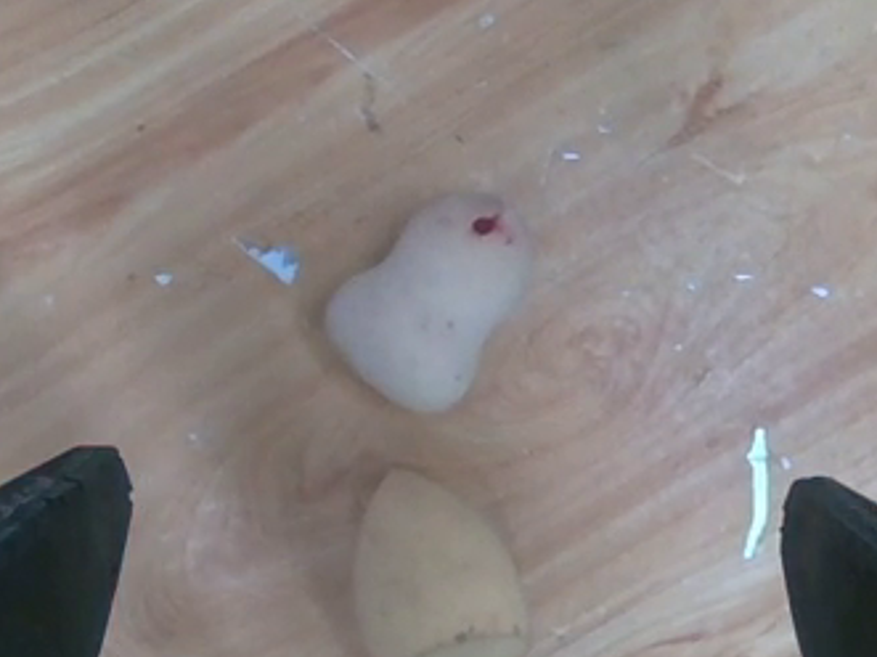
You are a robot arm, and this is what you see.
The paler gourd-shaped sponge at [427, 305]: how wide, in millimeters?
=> 31mm.
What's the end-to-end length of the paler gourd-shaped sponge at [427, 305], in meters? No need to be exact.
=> 0.05m.
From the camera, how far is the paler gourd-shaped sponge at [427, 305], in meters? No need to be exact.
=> 0.26m.
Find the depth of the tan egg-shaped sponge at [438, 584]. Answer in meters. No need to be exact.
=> 0.25m.
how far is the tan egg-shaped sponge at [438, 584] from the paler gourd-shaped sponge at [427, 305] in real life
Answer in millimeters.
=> 62mm.
